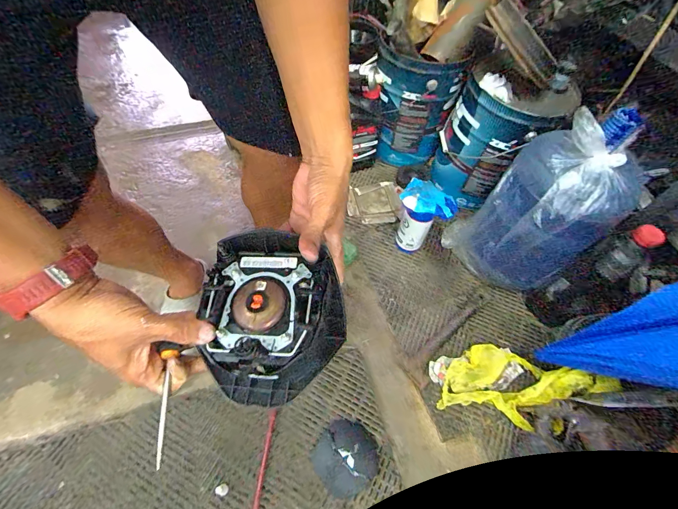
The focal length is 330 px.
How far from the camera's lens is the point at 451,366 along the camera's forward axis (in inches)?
31.00

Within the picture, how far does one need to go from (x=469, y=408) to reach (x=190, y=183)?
1105 millimetres

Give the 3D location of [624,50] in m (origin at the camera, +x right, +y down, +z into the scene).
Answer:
(0.673, -0.481, 0.767)

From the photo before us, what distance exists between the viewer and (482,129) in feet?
2.967

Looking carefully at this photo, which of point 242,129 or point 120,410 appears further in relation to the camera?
point 120,410

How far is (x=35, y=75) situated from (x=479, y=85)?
91.2 centimetres

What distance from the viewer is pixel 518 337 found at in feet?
2.824

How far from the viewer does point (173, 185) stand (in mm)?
1136

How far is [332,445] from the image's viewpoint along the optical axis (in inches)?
27.57

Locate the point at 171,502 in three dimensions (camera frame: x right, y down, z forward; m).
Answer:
(-0.328, 0.485, 0.637)

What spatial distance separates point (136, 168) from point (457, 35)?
44.79 inches

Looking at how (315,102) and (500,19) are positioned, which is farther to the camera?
(500,19)

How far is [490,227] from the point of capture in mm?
852

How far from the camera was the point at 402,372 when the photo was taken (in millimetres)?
811

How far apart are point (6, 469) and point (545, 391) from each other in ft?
3.779

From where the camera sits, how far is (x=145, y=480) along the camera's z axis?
65.7 centimetres

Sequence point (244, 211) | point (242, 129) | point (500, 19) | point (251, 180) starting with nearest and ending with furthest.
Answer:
point (242, 129) < point (251, 180) < point (500, 19) < point (244, 211)

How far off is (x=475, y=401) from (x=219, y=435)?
1.899 feet

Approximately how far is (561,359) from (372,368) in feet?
1.517

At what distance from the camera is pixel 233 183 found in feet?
3.825

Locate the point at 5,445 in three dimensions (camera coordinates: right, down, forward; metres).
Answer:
(-0.698, 0.401, 0.683)

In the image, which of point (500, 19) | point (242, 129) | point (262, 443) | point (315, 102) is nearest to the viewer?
point (315, 102)
